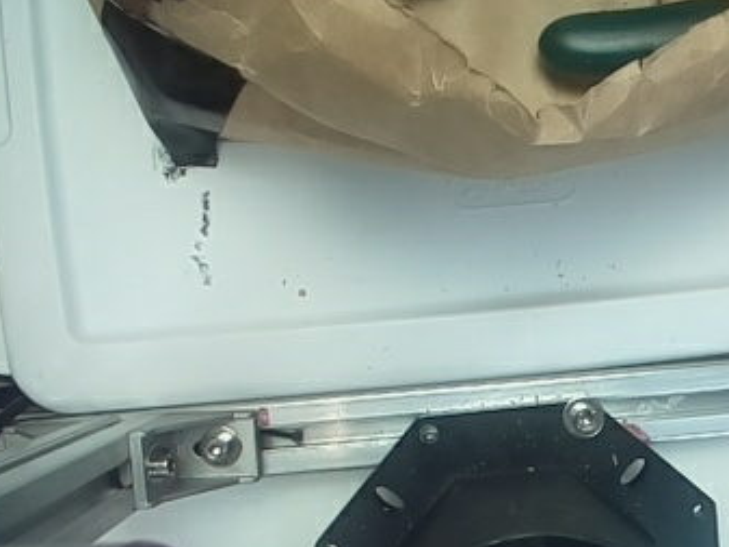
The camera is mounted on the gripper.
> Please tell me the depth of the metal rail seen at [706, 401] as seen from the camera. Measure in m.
roughly 0.267 meters
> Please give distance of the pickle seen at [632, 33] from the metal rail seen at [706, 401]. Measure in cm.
roughly 14.5 centimeters
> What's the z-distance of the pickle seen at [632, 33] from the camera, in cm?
roughly 26.3 centimeters
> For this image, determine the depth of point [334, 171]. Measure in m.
roughly 0.293 meters
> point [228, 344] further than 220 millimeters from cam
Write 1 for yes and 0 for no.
1
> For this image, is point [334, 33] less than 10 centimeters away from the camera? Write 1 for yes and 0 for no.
0
